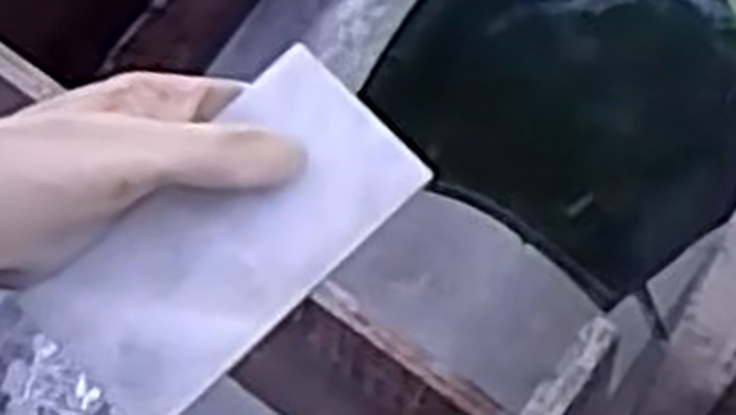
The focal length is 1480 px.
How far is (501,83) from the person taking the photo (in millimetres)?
890

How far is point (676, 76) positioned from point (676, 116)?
0.084ft

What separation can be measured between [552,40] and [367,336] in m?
0.244

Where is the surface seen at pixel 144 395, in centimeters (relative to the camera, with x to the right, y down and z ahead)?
(-8.5, 7.2, 56.1)

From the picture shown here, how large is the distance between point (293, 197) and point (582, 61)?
0.317 meters

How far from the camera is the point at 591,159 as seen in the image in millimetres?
896

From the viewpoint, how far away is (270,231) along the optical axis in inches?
22.63

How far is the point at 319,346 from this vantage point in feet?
3.467

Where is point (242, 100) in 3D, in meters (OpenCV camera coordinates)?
(-0.050, -0.042, 0.586)

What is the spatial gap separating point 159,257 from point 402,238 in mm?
871

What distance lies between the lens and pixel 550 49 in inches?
33.52

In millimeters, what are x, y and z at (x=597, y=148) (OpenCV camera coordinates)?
(136, -35, 884)

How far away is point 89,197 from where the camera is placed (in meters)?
0.529

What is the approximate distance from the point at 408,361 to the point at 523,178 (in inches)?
5.50

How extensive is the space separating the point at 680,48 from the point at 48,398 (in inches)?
30.29

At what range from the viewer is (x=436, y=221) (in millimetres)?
1420

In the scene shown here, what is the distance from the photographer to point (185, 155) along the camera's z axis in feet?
1.781

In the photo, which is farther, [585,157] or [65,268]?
[585,157]

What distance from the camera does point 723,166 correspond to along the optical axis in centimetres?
82.9

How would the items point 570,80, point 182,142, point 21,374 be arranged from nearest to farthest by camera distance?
point 182,142, point 570,80, point 21,374

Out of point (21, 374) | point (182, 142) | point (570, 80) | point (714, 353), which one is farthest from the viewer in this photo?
point (21, 374)
